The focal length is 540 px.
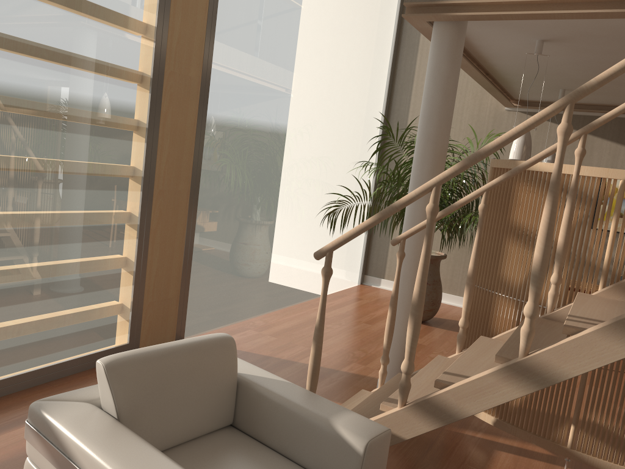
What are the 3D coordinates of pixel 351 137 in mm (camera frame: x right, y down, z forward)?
(450, -1106, 6191)

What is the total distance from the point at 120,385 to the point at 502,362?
1381mm

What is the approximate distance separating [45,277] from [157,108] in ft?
4.22

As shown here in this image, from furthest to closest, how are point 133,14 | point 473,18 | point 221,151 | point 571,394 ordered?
point 221,151, point 133,14, point 473,18, point 571,394

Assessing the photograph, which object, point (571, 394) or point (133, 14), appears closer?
point (571, 394)

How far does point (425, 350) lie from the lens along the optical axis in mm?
4734

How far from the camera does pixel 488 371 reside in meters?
2.03

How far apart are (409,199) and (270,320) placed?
3109mm

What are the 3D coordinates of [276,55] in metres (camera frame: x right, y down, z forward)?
(-0.31, -1.54, 4.64)

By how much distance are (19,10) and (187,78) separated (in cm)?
123

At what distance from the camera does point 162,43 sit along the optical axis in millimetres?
3514

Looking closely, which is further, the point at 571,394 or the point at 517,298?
the point at 517,298

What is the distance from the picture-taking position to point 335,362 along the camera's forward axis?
13.6 feet

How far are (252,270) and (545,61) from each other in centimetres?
296

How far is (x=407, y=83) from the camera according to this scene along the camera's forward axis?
6791mm

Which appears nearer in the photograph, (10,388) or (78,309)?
(10,388)

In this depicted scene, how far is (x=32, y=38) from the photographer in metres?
2.77

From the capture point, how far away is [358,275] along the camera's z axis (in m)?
7.06

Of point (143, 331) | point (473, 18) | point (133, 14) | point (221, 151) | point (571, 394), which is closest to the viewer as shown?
point (571, 394)

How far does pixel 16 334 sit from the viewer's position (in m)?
2.98

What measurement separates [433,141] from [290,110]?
6.66 ft

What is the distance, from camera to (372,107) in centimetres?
654

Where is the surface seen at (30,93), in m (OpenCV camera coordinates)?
(-1.47, -0.73, 2.81)
